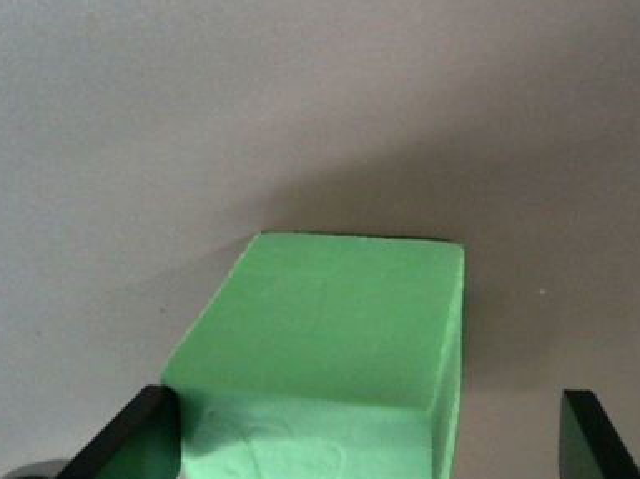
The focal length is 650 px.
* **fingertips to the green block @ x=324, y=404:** 3.8 centimeters
